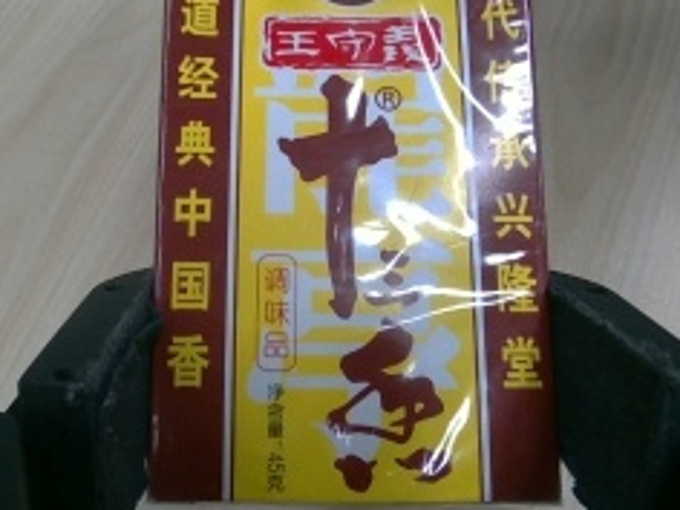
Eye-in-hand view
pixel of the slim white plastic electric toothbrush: not in frame
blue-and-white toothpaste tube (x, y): not in this picture
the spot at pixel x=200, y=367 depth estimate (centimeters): 8
